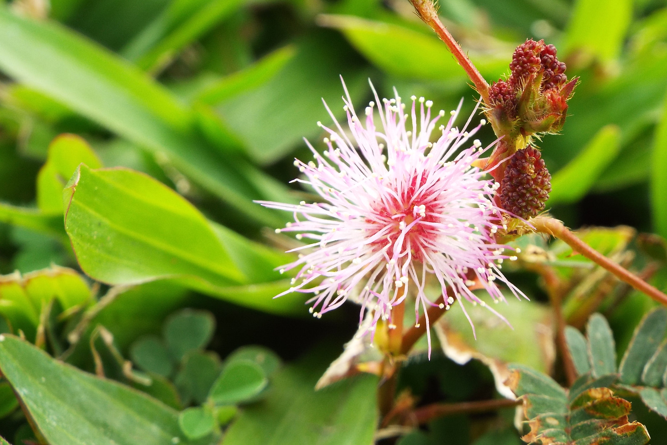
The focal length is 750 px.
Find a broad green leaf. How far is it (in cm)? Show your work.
Position in the image: (167, 241)
Endpoints: (63, 193), (302, 298)
Apparent size = √((302 − 63)² + (298 − 193)²) = 261 px
Actual size ≈ 2.4 cm
Depth = focal length × actual size / apparent size = 750 × 2.4 / 261 = 6.9 cm
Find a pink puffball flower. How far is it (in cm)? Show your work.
Position in the image: (396, 215)
Endpoints: (391, 326), (413, 97)
Apparent size = √((413 − 391)² + (326 − 97)²) = 230 px
Actual size ≈ 1.8 cm
Depth = focal length × actual size / apparent size = 750 × 1.8 / 230 = 5.9 cm
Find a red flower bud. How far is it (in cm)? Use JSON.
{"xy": [531, 92], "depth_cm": 5.0}
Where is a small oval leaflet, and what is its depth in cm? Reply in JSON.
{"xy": [237, 383], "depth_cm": 6.7}
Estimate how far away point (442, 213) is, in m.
0.06
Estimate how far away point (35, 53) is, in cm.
8.9
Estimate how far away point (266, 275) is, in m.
0.08
